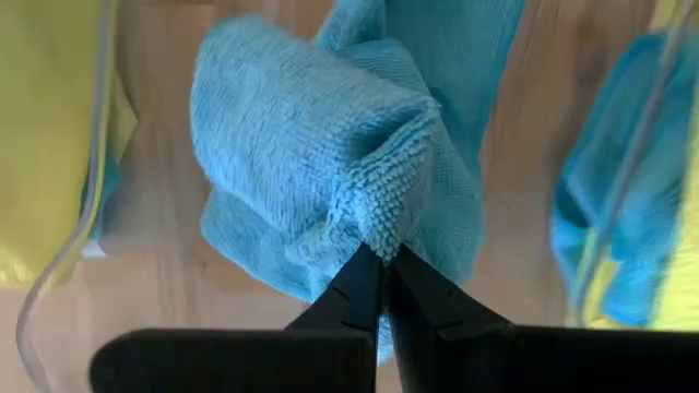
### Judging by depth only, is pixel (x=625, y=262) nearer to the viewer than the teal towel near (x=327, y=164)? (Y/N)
N.

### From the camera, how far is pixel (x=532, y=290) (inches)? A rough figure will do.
Around 8in.

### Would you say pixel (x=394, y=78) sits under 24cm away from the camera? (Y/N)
Y.

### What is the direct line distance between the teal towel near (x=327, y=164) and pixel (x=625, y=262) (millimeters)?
Around 140mm.

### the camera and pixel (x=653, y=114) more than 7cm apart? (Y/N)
Y.

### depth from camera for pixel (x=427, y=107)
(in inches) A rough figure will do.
Around 4in.

